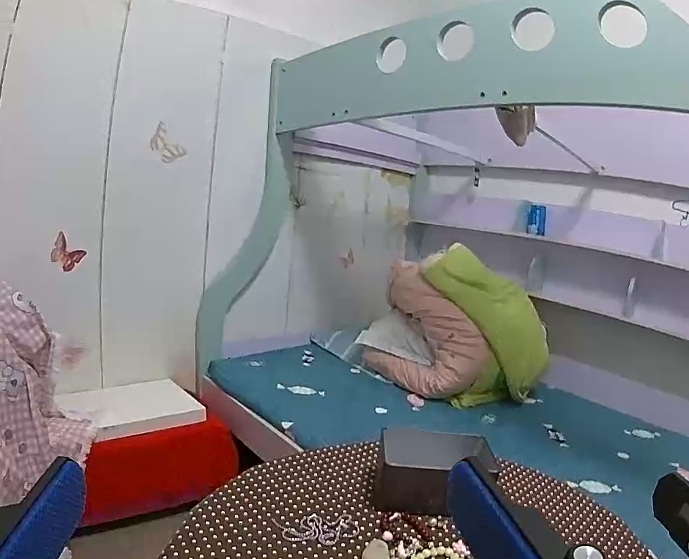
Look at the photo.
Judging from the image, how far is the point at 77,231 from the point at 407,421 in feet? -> 4.1 ft.
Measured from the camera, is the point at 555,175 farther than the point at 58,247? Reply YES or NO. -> YES.
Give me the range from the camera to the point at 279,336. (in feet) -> 6.2 ft.
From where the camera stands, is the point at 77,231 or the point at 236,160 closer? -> The point at 77,231.
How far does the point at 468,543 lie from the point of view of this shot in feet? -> 0.3 ft.
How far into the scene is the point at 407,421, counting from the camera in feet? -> 4.5 ft.
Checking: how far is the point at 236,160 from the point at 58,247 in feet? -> 2.4 ft.
